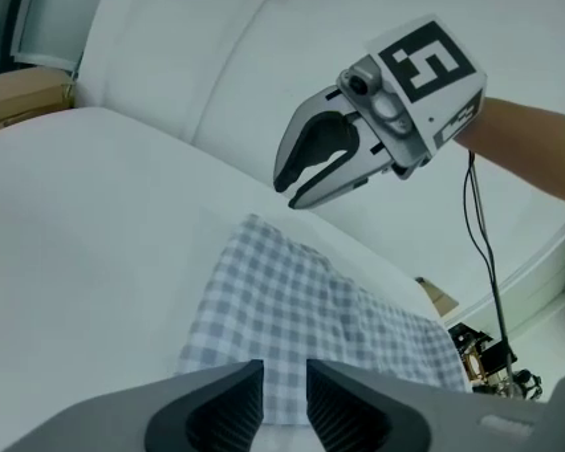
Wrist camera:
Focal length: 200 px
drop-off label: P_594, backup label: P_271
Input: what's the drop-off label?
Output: The drop-off label is P_594.
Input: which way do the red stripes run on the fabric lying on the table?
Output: no red stripes, it's grey-blue and white checks
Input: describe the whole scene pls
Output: A wrist camera looks across a white table with a grey-blue and white checked cloth spread on it, its own dark ribbed fingertips showing at the bottom. A second gripper with square black and white markers reaches in from the upper right, with part of an arm behind it. There's a brown cardboard box at the left edge and some cables and electronics on the right.
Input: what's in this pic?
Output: A checked cloth lies on a white table, with a hand-held-style gripper carrying black and white markers above it and another gripper's jaws at the bottom edge.
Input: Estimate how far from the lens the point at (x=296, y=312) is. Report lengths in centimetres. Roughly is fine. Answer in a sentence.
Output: In this image, the depth of the point at (x=296, y=312) is roughly 22 centimeters.
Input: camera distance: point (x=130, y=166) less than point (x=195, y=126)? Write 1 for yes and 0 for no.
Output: 1
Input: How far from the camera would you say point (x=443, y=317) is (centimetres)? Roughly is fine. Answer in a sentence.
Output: Point (x=443, y=317) sits 110 centimeters from the camera.
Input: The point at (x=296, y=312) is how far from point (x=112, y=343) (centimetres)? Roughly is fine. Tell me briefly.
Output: Straight-line distance, point (x=112, y=343) to the point at (x=296, y=312): 19 centimeters.
